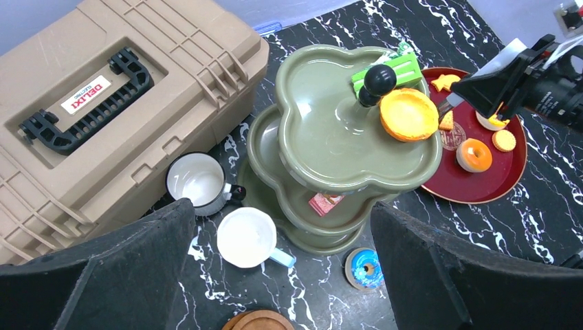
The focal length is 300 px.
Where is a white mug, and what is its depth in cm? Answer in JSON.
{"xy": [245, 232], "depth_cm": 41.7}
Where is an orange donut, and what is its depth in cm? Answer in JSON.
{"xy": [472, 152], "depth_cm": 57.8}
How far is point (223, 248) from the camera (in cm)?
40.5
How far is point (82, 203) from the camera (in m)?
0.325
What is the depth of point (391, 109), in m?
0.318
